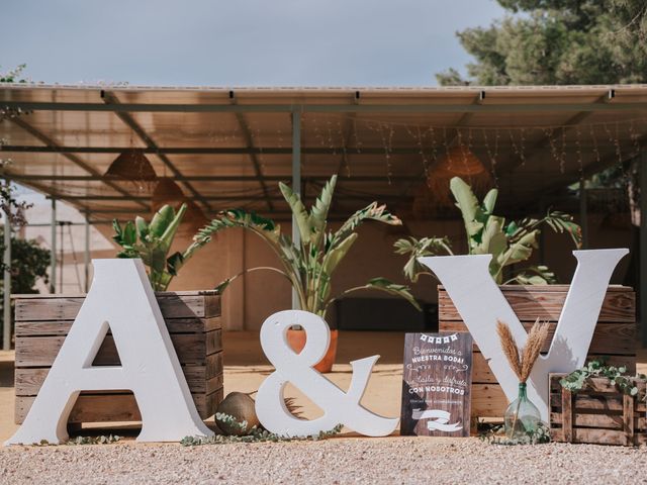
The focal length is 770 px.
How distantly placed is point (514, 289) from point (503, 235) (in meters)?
1.69

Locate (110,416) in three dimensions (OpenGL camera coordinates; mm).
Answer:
(-1294, -1061, -4691)

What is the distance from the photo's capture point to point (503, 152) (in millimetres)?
11617

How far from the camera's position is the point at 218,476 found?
3750mm

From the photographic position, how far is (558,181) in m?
14.6

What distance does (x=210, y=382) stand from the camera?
4.84 m

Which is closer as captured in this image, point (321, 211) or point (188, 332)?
point (188, 332)

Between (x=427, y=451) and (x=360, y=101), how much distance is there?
4.78m

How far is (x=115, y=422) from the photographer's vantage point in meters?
5.41

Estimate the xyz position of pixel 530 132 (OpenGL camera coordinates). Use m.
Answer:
(2.71, 1.44, -10.12)

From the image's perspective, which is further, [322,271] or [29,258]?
[29,258]

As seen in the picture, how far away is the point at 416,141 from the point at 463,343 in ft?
20.8

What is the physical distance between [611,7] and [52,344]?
1192 centimetres

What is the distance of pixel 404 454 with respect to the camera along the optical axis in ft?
13.8

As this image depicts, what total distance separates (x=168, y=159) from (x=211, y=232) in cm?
478

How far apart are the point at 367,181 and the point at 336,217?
10.8ft

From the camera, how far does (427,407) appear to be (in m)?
4.62

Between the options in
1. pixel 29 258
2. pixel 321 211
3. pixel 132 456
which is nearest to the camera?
pixel 132 456

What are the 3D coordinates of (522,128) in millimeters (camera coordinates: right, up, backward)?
(2535, 1452, -9844)

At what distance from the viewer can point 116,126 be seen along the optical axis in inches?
372

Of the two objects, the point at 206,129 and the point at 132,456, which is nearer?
the point at 132,456

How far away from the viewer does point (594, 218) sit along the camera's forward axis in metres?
16.3

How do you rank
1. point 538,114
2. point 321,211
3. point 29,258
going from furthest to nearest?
point 29,258, point 538,114, point 321,211
